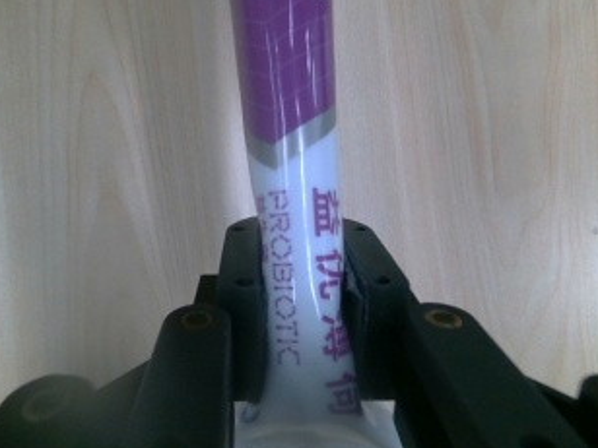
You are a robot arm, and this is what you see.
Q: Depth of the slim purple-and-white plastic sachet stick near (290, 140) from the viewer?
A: Approximately 3.2 inches.
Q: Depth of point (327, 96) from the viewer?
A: Approximately 3.2 inches.
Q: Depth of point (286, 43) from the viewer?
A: Approximately 3.1 inches.
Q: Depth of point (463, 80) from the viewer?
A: Approximately 7.4 inches.
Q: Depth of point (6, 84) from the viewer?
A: Approximately 5.5 inches.
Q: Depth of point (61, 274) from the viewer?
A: Approximately 5.6 inches.
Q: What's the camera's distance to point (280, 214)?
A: Approximately 3.3 inches.
